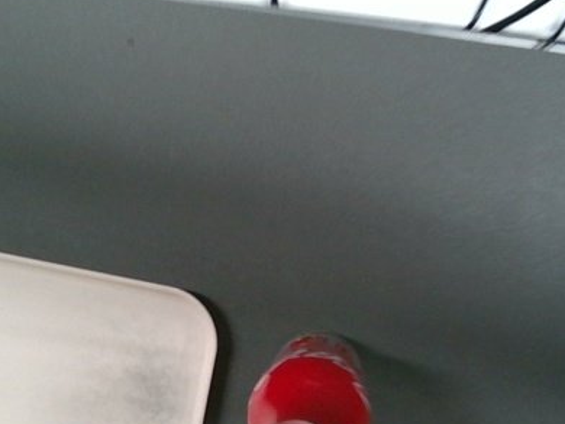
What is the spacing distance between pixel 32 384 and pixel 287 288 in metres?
0.17

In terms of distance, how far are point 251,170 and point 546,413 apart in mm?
232

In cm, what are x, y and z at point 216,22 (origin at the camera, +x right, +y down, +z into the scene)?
(-4.1, -11.9, 36.2)

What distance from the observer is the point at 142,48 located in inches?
14.34

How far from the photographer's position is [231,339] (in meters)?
0.34

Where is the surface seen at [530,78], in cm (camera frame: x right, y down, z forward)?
(15.0, -8.0, 34.4)

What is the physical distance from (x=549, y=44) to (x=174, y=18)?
23.4 cm

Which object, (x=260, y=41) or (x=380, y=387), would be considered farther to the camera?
(x=260, y=41)

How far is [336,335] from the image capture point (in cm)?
33.7

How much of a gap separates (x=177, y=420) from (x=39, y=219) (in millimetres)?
156

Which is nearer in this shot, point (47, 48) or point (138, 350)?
point (138, 350)

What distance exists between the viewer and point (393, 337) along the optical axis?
1.097ft

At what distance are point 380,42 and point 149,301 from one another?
0.21 m

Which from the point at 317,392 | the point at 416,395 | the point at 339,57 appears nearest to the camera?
the point at 317,392

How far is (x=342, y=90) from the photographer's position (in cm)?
35.2

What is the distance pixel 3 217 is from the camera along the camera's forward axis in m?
0.36

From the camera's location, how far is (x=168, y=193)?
354mm

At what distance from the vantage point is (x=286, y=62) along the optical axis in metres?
0.36

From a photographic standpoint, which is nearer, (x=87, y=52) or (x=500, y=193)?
(x=500, y=193)

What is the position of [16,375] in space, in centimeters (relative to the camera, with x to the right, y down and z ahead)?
(-17.0, 10.5, 34.8)

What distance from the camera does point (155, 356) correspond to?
343 millimetres

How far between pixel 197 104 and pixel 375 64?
11.3 cm

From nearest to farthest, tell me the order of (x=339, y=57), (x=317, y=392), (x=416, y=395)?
1. (x=317, y=392)
2. (x=416, y=395)
3. (x=339, y=57)
